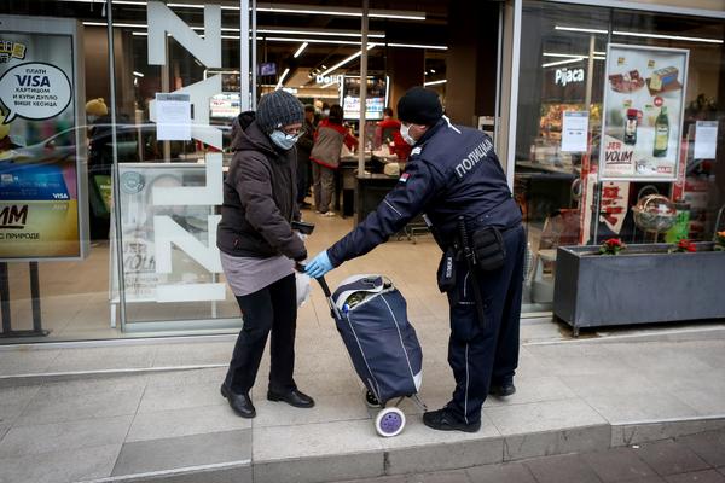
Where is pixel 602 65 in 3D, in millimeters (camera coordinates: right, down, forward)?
(1943, -1424, 5234)

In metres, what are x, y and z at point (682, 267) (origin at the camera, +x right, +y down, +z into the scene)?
(2.41, 0.20, 4.87)

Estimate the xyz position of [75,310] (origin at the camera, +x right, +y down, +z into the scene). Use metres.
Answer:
(-2.17, 0.53, 4.88)

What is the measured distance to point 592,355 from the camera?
4.54 m

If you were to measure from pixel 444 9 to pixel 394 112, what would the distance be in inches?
135

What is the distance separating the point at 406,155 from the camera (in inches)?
378

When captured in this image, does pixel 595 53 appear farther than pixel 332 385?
Yes

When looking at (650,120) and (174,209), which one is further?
(650,120)

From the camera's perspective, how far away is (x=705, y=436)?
3.66 metres

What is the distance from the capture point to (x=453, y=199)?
3.17 m

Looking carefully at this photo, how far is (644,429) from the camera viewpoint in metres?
3.57

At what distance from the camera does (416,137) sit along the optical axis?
3283mm

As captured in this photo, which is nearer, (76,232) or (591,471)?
(591,471)

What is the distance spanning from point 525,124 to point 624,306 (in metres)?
1.57

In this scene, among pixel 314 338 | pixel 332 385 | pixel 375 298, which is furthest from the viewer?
pixel 314 338

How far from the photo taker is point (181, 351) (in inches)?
176

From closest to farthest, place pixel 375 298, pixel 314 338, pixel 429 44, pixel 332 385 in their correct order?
pixel 375 298
pixel 332 385
pixel 314 338
pixel 429 44

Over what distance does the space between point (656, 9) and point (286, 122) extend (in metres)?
3.67

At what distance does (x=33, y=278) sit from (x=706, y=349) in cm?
496

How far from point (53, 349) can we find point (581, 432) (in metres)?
3.47

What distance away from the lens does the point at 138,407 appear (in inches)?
145

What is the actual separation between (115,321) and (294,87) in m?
19.8

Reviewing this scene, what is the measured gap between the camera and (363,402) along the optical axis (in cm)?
372
